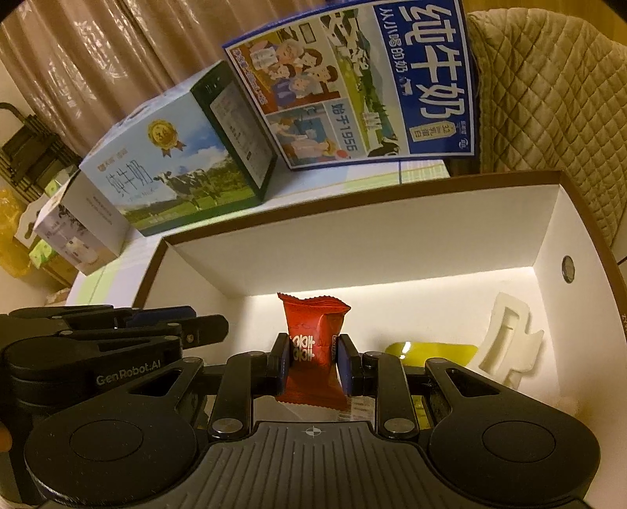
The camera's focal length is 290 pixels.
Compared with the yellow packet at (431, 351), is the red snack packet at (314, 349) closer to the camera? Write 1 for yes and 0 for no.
1
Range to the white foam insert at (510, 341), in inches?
around 7.3 inches
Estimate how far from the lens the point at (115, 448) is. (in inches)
around 1.6 inches
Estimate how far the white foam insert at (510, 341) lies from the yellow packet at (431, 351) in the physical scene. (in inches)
around 2.6 inches
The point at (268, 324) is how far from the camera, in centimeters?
around 29.9 centimeters
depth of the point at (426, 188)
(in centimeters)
around 17.7 centimeters
